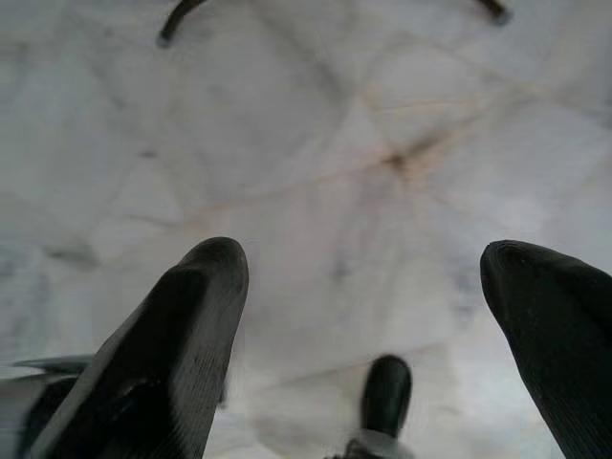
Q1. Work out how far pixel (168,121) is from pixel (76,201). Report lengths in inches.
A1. about 10.3 in

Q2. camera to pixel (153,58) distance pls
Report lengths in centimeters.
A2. about 81.7 cm

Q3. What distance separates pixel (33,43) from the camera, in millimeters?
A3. about 853 mm

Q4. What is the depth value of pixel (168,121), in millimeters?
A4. about 800 mm

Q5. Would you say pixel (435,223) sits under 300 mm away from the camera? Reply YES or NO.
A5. NO

